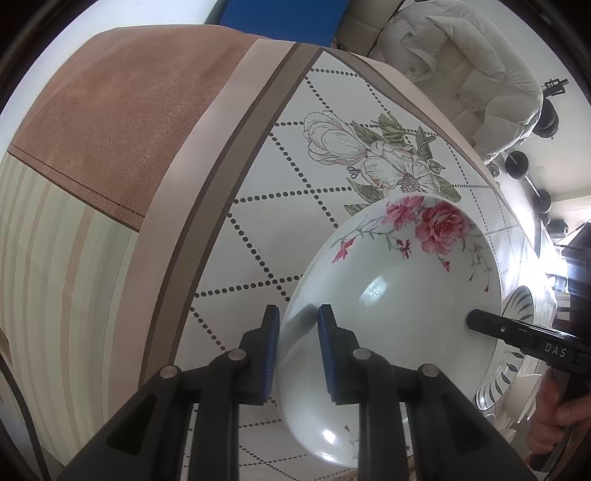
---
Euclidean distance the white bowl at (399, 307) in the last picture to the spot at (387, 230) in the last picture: 6.1 cm
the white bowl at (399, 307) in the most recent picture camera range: 15.1 cm
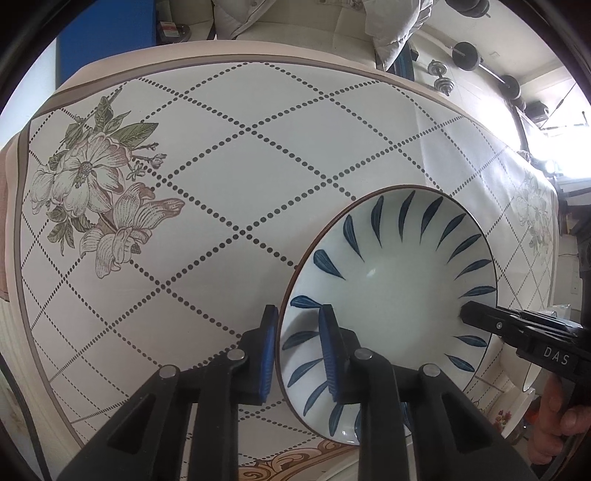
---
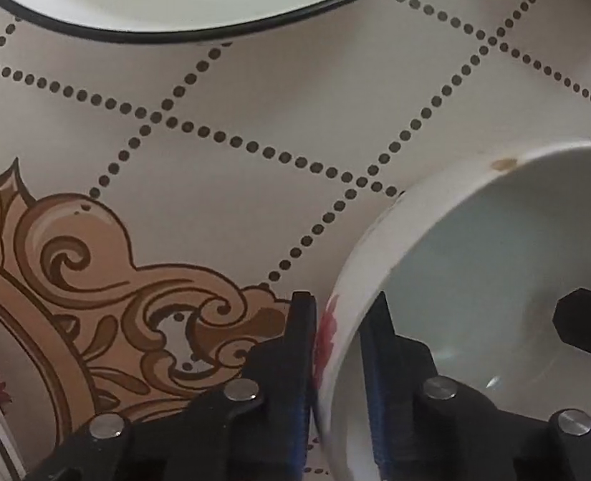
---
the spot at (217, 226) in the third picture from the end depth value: 15.6 cm
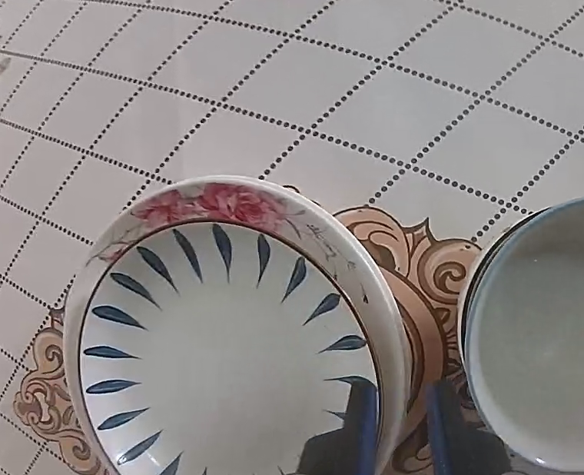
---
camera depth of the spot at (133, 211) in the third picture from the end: 11.8 cm
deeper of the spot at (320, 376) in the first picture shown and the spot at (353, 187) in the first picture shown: the spot at (353, 187) in the first picture shown
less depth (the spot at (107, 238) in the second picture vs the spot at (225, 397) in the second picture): the spot at (225, 397) in the second picture
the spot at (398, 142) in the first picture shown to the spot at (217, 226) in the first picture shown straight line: 18.7 cm
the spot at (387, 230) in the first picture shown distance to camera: 13.2 cm
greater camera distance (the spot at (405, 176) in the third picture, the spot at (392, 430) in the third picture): the spot at (405, 176) in the third picture
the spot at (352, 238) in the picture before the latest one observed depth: 13.1 cm
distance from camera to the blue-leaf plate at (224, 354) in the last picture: 25.8 cm
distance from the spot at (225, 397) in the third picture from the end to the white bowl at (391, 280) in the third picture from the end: 12.1 cm
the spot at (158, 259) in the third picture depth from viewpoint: 12.7 cm
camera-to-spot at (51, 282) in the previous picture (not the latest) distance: 12.5 cm
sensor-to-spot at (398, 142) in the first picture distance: 19.1 cm
